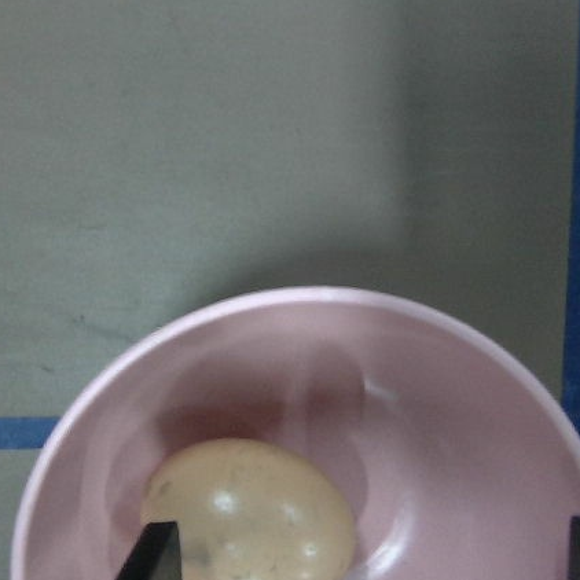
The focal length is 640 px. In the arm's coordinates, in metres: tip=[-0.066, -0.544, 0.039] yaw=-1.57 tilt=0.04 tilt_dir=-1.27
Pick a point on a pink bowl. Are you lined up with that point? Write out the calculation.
Pink bowl: at (461, 467)
Going straight down, the gripper lands at: (357, 485)
Error right in the image ≈ 0.030 m
Error up in the image ≈ 0.008 m
Image right, in the arm's axes = (cos(yaw), sin(yaw)) = (cos(-1.57), sin(-1.57)) = (0.001, -1.000)
Image up, in the arm's axes = (-sin(yaw), cos(yaw)) = (1.000, 0.001)
Move = error right × image right + error up × image up = 0.030 × (0.001, -1.000) + 0.008 × (1.000, 0.001) = (0.008, -0.030) m
Goal = tip + move = (-0.066, -0.544) + (0.008, -0.030) = (-0.058, -0.574) m
Distance to move = √(0.008² + (-0.030)²) = 0.031 m
Lined up (within 0.02 m)? 0.031 ≥ 0.02, so no
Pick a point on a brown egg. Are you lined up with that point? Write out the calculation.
Brown egg: at (265, 524)
Going straight down, the gripper lands at: (357, 485)
Error right in the image ≈ -0.026 m
Error up in the image ≈ 0.000 m
Image right, in the arm's axes = (cos(yaw), sin(yaw)) = (cos(-1.57), sin(-1.57)) = (0.001, -1.000)
Image up, in the arm's axes = (-sin(yaw), cos(yaw)) = (1.000, 0.001)
Move = error right × image right + error up × image up = -0.026 × (0.001, -1.000) + 0.000 × (1.000, 0.001) = (0.000, 0.026) m
Goal = tip + move = (-0.066, -0.544) + (0.000, 0.026) = (-0.066, -0.518) m
Distance to move = √(0.000² + 0.026²) = 0.026 m
Lined up (within 0.02 m)? 0.026 ≥ 0.02, so no
